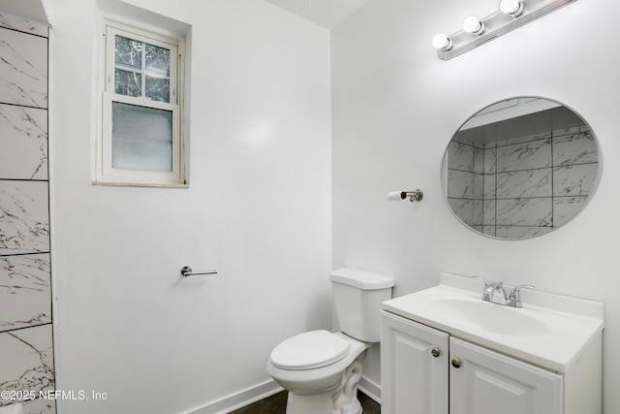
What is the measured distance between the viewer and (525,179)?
1.25 metres

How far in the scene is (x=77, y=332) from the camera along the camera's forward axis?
1.38 meters

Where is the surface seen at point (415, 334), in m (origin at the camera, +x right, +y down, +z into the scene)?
(0.40, 0.49, 1.12)

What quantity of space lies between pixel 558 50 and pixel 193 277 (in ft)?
6.56

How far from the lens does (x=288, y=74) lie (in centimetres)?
204

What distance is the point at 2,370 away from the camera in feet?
3.96

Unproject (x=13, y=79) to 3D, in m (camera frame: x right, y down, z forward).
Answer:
(-1.25, -0.54, 1.23)

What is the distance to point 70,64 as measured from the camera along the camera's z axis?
53.9 inches

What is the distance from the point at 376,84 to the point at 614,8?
108cm

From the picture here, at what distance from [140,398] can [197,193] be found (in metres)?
1.11

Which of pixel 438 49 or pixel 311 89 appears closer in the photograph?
pixel 438 49

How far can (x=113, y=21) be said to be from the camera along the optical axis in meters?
1.59

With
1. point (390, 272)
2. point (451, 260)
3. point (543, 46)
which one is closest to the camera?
point (543, 46)

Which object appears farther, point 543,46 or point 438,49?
point 438,49

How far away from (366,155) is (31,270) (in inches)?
72.2

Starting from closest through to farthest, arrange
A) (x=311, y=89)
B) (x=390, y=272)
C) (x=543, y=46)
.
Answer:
(x=543, y=46), (x=390, y=272), (x=311, y=89)

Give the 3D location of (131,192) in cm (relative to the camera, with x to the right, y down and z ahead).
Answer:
(-92, -8, 150)

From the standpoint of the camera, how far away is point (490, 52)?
1.32m

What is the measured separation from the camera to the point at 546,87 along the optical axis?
3.82ft

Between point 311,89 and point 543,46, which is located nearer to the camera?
point 543,46

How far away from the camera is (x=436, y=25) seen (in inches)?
60.4

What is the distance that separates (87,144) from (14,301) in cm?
74

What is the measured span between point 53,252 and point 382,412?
1.62 m
